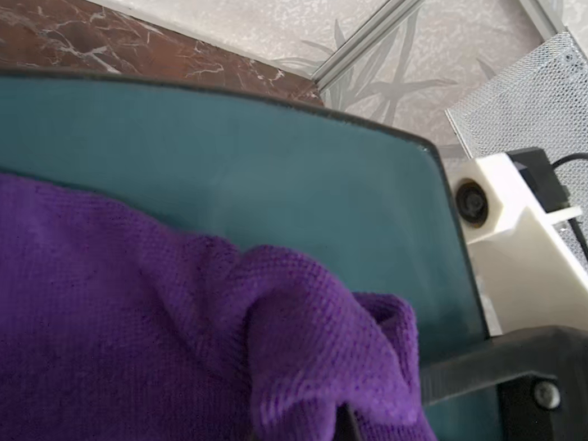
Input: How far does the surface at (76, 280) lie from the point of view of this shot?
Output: 9.2 centimetres.
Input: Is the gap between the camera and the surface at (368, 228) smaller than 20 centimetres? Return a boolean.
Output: True
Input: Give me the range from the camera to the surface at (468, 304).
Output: 14.0 centimetres.
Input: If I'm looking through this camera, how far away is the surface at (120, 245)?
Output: 9.6 centimetres.
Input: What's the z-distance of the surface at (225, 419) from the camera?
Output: 9.1 centimetres.
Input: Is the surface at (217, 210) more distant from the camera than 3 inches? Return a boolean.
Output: True
